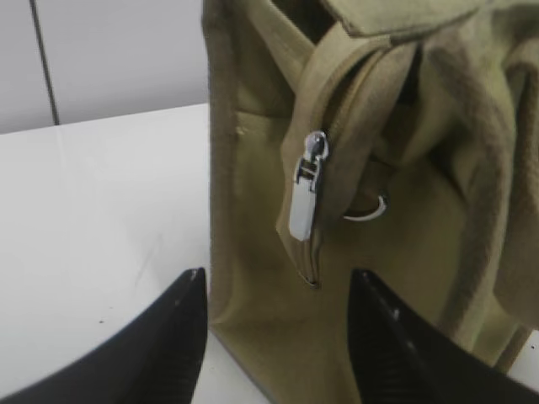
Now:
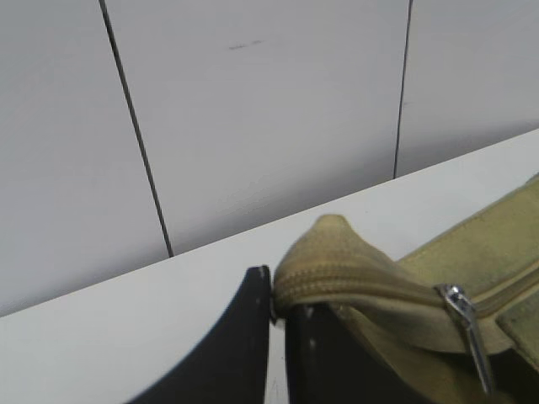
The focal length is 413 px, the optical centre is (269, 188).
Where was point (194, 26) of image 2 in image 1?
out of view
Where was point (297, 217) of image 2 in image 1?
hidden
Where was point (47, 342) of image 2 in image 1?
out of view
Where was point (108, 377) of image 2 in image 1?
out of view
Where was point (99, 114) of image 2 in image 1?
out of view
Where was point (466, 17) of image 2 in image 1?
out of view
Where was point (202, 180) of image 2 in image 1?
[97, 37]
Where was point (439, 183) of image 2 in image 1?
hidden
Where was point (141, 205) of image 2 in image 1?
[15, 51]
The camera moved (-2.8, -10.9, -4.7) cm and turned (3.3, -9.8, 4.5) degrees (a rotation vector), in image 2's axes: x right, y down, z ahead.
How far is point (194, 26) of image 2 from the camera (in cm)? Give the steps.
Match in image 1: out of view, so can't triangulate
Depth ≈ 42.2 cm
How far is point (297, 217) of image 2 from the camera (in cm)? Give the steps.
Match in image 1: hidden, so can't triangulate
Depth ≈ 54.8 cm
